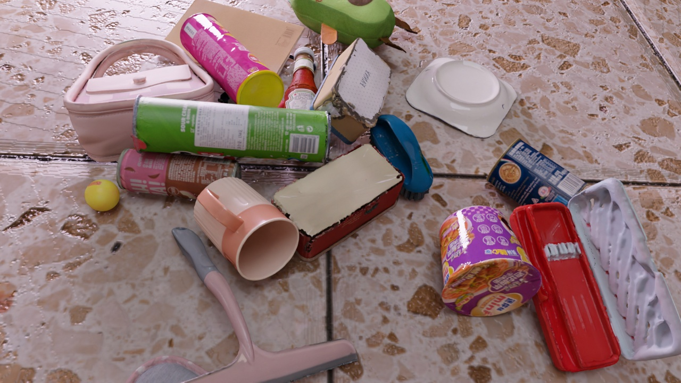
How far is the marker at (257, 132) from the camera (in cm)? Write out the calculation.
Edges: (233, 156), (286, 156)
True span parallel to the image plane ≈ 7.9 cm
Span in the image = 286 − 233 = 53 px
Focal length ≈ 490 px
Distance from the camera = focal length × true span / span in the image = 490 × 7.9 / 53 = 73.0 cm
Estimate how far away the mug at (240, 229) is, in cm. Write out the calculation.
Edges: (209, 184), (283, 267)
True span parallel to the image plane ≈ 12.8 cm
Span in the image = √((283 − 209)² + (267 − 184)²) = 111 px
Distance from the camera = focal length × true span / span in the image = 490 × 12.8 / 111 = 56.5 cm
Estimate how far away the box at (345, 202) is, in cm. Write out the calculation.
Edges: (296, 226), (398, 170)
True span parallel to the image plane ≈ 15.0 cm
Span in the image = √((398 − 296)² + (226 − 170)²) = 116 px
Distance from the camera = focal length × true span / span in the image = 490 × 15.0 / 116 = 63.4 cm
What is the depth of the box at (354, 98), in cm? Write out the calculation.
Edges: (390, 70), (331, 129)
True span parallel to the image plane ≈ 12.7 cm
Span in the image = √((390 − 331)² + (129 − 70)²) = 83 px
Distance from the camera = focal length × true span / span in the image = 490 × 12.7 / 83 = 75.0 cm
